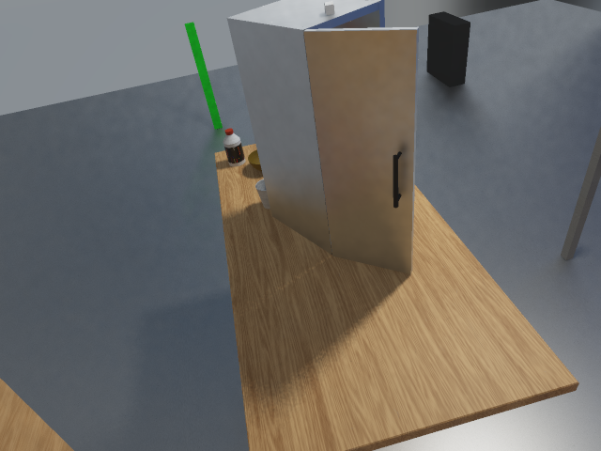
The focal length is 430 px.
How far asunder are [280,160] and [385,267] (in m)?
0.399

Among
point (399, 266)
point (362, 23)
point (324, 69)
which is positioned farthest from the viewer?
point (399, 266)

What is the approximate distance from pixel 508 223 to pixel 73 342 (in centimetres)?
257.1

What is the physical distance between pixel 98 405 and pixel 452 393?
1771 mm

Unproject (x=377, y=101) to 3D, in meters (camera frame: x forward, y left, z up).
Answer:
(0.844, -0.153, 0.245)

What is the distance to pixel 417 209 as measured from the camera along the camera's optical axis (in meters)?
1.299

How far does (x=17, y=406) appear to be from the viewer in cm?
55.9

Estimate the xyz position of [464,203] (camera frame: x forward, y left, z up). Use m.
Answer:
(2.778, -1.062, 0.143)

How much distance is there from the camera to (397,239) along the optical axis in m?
1.041

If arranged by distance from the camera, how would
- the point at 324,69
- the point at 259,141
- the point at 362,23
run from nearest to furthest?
the point at 324,69 → the point at 362,23 → the point at 259,141

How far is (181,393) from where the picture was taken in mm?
1984

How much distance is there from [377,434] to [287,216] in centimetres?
67.2

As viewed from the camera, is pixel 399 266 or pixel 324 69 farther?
pixel 399 266

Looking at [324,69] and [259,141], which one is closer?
[324,69]

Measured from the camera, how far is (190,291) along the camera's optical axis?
250.0 centimetres

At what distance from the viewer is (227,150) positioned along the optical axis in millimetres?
1632

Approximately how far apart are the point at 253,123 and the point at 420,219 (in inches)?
21.87

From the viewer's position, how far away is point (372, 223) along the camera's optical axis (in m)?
1.047

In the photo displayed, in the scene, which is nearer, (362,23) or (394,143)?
(394,143)

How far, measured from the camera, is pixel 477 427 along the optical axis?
1.677 metres

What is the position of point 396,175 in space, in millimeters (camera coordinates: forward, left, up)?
(889, -200, 104)

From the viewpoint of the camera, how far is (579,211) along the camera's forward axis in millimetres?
2092

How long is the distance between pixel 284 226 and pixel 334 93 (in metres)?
0.541
